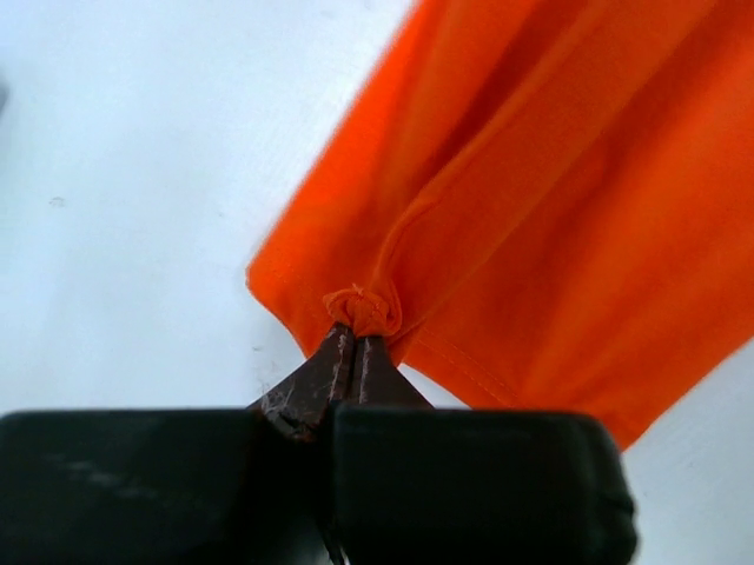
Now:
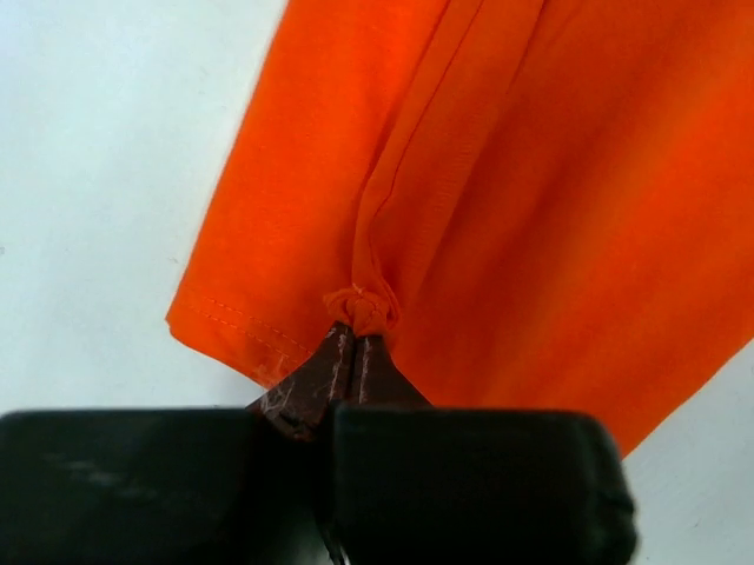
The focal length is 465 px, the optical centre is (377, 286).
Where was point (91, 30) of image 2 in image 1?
out of view
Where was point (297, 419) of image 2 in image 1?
on the gripper
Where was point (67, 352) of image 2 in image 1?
[121, 296]
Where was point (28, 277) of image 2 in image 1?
[86, 226]
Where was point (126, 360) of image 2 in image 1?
[174, 304]
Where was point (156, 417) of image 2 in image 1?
on the gripper
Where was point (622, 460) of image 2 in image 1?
on the gripper
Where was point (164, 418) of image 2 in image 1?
on the gripper
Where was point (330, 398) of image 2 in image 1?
on the gripper
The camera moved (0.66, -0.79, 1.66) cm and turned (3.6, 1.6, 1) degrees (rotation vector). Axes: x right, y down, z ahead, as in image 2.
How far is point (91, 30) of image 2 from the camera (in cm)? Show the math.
Same point in image 1: out of view, so can't triangulate
Estimated depth: about 16.3 cm
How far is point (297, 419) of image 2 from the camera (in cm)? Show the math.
Same point in image 1: it moves with the camera, so can't triangulate
Estimated depth: about 7.7 cm
